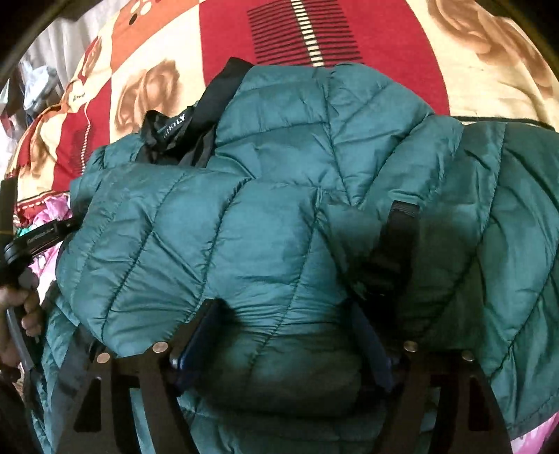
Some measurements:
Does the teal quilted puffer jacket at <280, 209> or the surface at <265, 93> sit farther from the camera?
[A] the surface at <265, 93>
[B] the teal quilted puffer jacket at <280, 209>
[A] the surface at <265, 93>

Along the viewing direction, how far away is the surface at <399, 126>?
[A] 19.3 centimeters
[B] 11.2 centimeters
[B] 11.2 centimeters

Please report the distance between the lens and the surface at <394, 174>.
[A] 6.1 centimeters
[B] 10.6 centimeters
[B] 10.6 centimeters

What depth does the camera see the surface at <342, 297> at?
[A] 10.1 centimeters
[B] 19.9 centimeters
[A] 10.1 centimeters

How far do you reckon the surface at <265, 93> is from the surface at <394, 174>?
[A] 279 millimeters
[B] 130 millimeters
[B] 130 millimeters

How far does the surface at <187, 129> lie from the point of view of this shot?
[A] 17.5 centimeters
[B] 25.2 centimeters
[A] 17.5 centimeters

